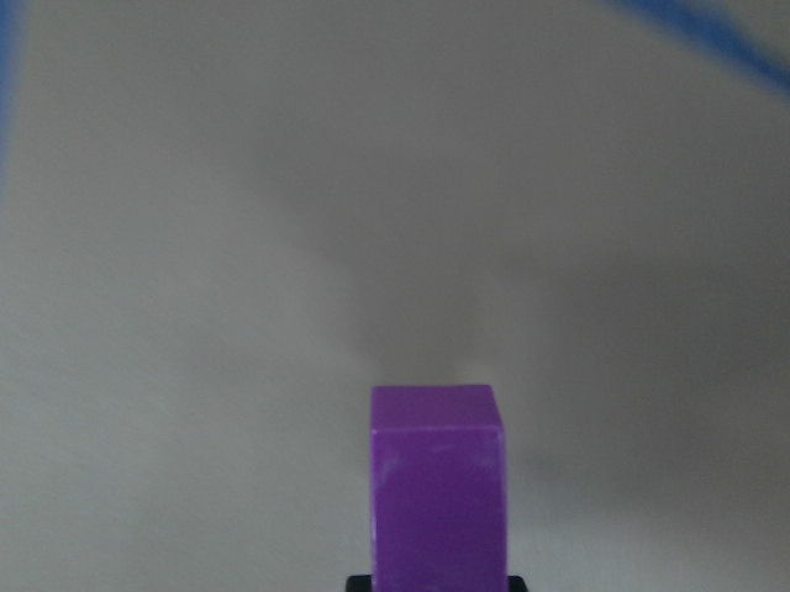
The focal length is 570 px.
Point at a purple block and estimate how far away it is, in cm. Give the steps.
Position in the image: (437, 437)
Endpoints: (372, 489), (505, 488)
Span in the image = √((505 − 372)² + (489 − 488)²) = 133 px
Actual span ≈ 2.9 cm
Depth = focal length × actual span / span in the image = 570 × 2.9 / 133 = 12.4 cm
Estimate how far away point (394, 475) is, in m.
0.13
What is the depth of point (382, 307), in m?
0.20
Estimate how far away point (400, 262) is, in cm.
19.4
